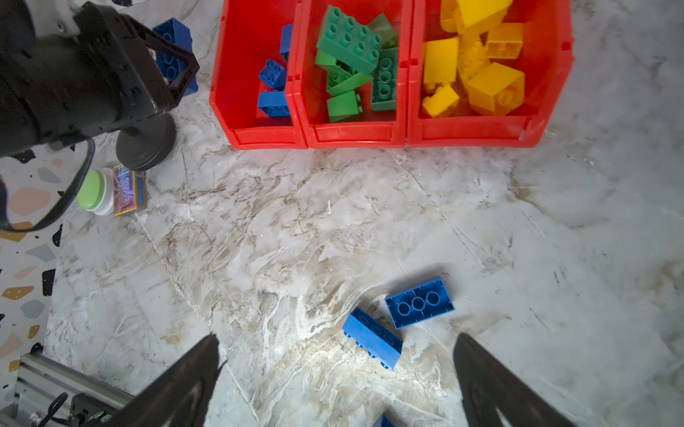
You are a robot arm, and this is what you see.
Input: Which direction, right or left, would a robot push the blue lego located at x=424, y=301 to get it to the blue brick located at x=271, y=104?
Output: left
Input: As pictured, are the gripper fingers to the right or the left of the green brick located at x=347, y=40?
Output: left
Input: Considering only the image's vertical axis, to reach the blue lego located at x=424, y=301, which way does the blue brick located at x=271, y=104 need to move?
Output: down
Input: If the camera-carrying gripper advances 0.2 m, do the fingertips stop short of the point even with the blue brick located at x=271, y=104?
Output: yes
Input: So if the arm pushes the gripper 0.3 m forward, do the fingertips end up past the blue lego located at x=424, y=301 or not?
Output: yes
